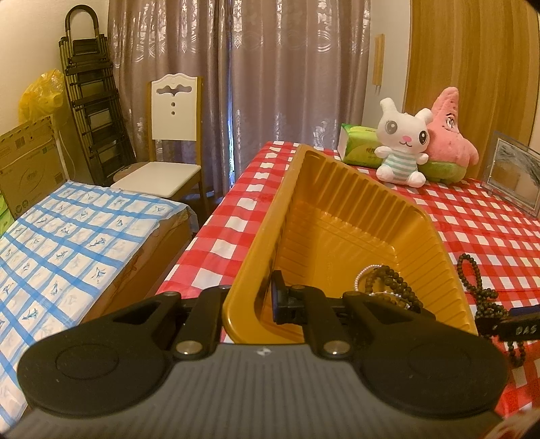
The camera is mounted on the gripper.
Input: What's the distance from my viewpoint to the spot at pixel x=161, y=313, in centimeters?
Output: about 7.3 centimeters
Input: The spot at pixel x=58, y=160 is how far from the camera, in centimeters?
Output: about 104.4 centimeters
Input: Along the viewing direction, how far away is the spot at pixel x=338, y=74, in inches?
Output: about 47.9 inches
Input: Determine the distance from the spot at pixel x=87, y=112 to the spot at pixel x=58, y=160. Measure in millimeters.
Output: about 589 millimeters
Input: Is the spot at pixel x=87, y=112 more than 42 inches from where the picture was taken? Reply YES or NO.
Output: YES
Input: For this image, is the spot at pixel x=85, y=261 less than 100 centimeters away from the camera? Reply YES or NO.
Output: YES
